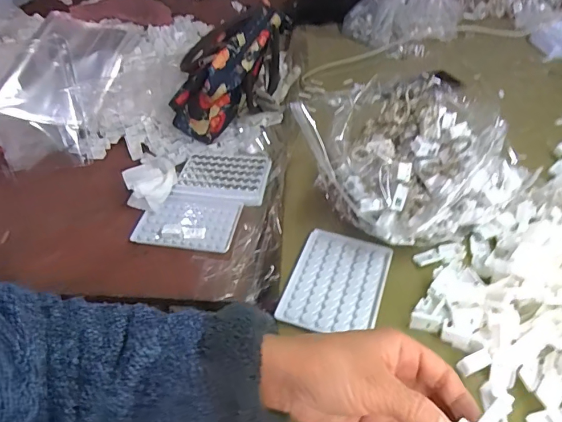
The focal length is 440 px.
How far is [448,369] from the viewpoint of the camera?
1.000 ft

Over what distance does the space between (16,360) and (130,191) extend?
13.11 inches

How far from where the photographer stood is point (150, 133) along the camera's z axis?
0.727 m

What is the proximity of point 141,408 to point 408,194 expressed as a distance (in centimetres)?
30.8

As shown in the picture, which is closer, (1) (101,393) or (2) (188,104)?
(1) (101,393)

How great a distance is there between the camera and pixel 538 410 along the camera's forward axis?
0.360m

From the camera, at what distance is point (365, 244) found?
50.1cm

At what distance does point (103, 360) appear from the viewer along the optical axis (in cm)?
31.6

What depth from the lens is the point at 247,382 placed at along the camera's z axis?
28.2cm

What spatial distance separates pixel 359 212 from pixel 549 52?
0.678 metres

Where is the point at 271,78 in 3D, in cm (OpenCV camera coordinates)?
(-1.7, -22.9, 76.4)

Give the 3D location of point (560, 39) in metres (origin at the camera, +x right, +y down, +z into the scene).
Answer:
(0.540, -0.331, 0.855)

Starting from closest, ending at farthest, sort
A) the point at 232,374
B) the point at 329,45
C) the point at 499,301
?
1. the point at 232,374
2. the point at 499,301
3. the point at 329,45

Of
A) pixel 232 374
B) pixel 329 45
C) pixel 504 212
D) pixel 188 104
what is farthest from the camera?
pixel 329 45

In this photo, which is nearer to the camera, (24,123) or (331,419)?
(331,419)

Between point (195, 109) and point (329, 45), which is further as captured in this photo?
point (329, 45)

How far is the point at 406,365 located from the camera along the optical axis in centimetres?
30.4

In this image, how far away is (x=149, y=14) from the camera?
41.19 inches

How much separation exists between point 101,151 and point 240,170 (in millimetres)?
242

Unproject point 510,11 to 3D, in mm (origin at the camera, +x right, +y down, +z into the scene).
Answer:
(541, -468, 1041)

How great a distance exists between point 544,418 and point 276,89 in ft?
1.936

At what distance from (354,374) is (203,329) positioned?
0.110 m

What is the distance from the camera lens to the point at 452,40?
0.933 metres
